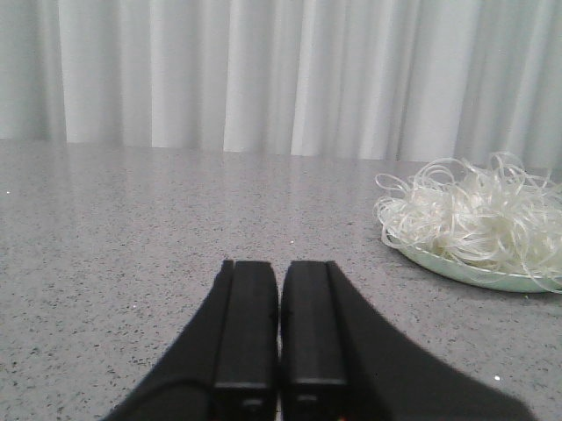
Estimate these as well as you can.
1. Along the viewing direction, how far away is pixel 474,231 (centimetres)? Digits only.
33.5
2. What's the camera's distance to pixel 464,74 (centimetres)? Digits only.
76.3
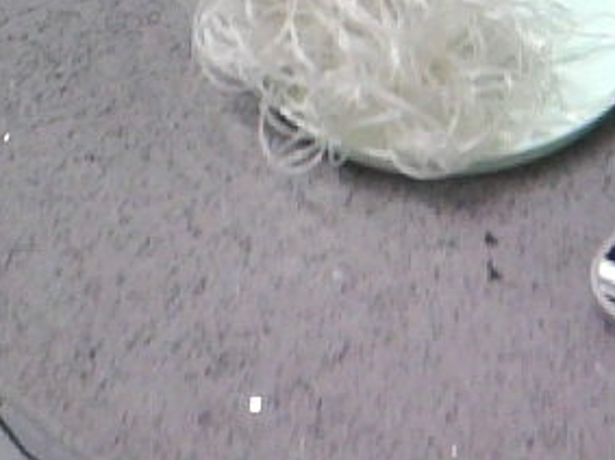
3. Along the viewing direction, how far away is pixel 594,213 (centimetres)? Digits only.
41.6
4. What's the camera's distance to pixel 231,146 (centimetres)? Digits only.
46.6
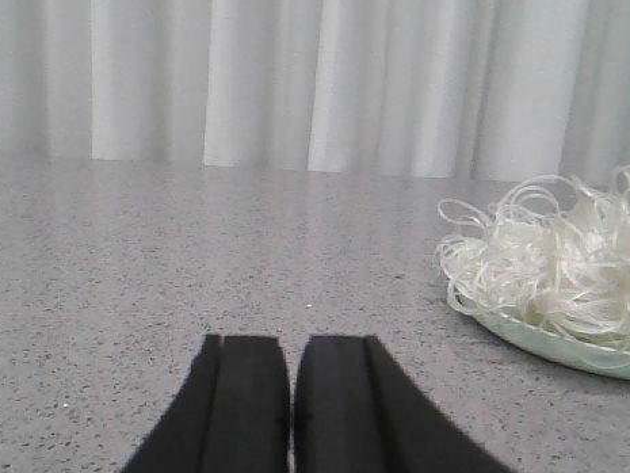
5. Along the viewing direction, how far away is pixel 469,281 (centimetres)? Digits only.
39.8
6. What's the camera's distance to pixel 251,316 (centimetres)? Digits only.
40.0
